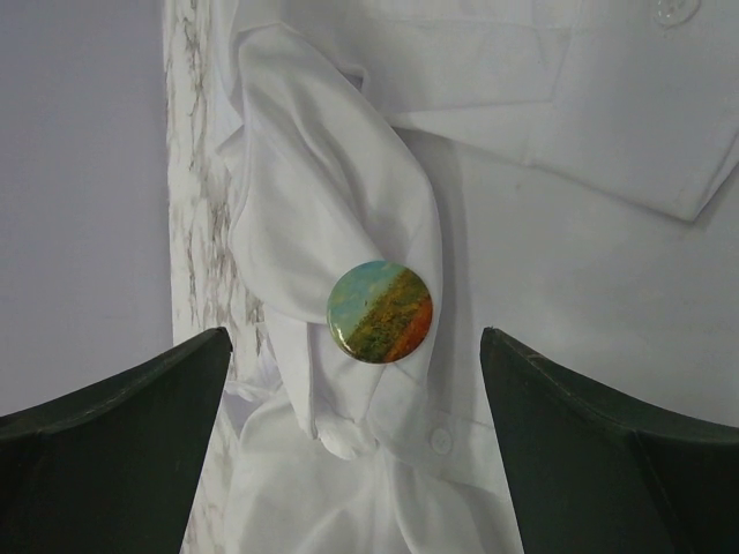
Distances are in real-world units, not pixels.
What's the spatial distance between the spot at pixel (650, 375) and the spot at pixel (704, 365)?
1.5 cm.
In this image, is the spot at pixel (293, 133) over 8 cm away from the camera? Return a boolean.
True
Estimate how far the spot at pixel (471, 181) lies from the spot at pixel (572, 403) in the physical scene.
12.4 cm.
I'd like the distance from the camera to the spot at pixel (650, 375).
14.2 cm.
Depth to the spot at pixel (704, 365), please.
13.1 cm.
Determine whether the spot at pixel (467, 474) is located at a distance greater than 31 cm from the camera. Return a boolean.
False
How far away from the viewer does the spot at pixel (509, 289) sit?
17.9 cm.
